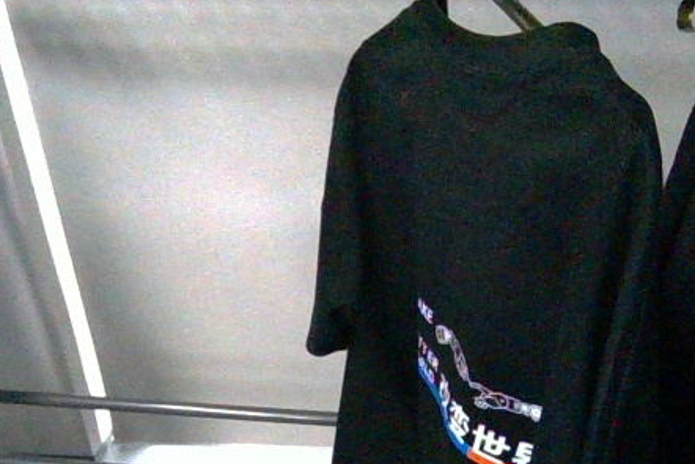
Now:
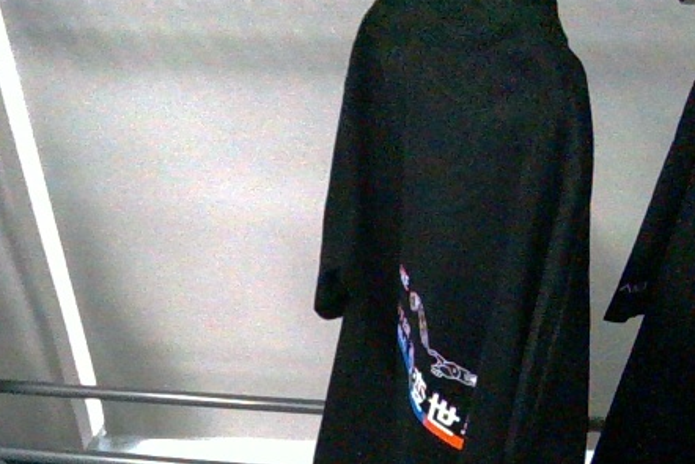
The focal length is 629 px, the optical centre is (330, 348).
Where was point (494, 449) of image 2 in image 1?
moved
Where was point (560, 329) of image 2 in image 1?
moved
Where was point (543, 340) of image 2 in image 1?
moved
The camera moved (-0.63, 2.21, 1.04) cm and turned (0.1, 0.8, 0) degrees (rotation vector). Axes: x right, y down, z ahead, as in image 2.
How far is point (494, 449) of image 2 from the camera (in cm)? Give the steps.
Match in image 1: it moved, so can't triangulate
Depth ≈ 31.7 cm
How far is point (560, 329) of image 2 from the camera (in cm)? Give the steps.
Match in image 1: it moved, so can't triangulate
Depth ≈ 28.2 cm
